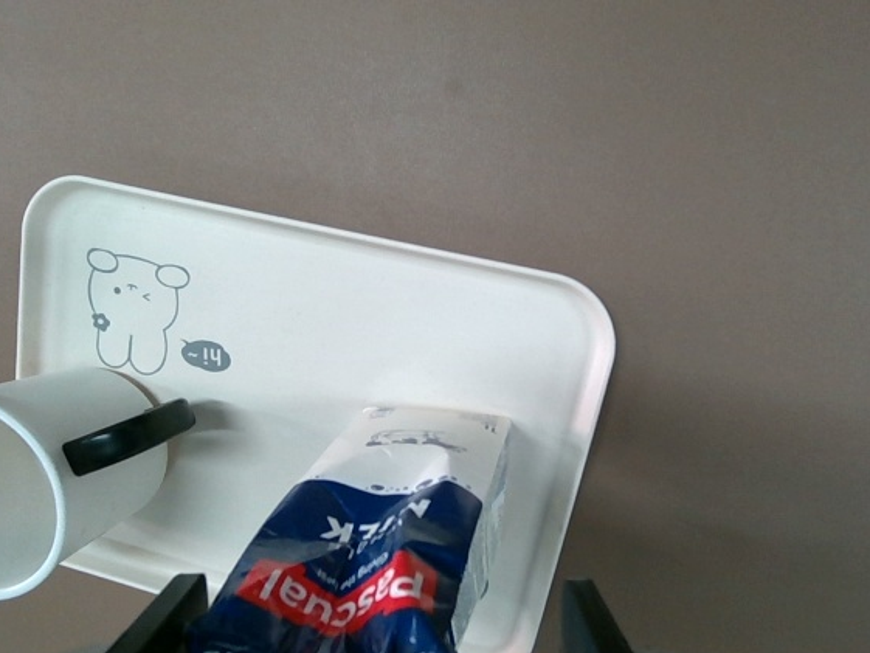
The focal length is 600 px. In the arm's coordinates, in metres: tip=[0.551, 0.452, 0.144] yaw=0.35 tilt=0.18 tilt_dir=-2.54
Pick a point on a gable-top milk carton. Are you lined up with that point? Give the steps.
Gable-top milk carton: pixel (379, 580)
Spot straight below the gripper: (390, 593)
Gap right in the image ≈ 0.002 m
Gap up in the image ≈ 0.013 m
Image right, in the arm's axes = (cos(yaw), sin(yaw)) = (cos(0.35), sin(0.35)) = (0.939, 0.343)
Image up, in the arm's axes = (-sin(yaw), cos(yaw)) = (-0.343, 0.939)
Move = gap right · image right + gap up · image up = 0.002 · (0.939, 0.343) + 0.013 · (-0.343, 0.939) = (-0.003, 0.013) m
Goal = tip + move = (0.551, 0.452) + (-0.003, 0.013) = (0.548, 0.465) m
Distance to move = √((-0.003)² + 0.013²) = 0.013 m
Lined up (within 0.02 m)? 0.013 < 0.02, so yes
